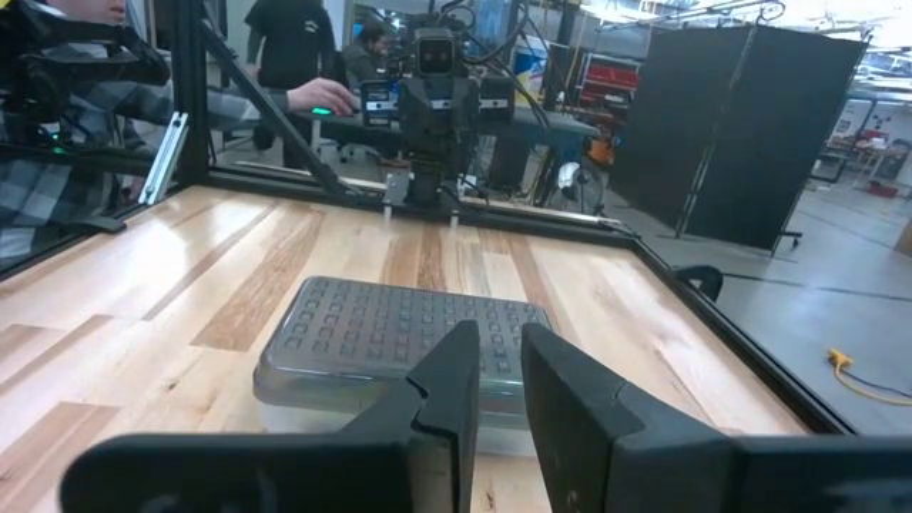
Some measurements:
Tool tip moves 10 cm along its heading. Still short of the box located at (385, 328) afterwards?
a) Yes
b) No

a)

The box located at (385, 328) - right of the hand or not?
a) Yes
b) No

b)

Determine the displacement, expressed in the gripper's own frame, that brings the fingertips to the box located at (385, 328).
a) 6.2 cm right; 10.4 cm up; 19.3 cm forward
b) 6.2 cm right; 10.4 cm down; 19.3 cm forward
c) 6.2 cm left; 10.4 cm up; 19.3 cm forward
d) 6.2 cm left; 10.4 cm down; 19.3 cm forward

d)

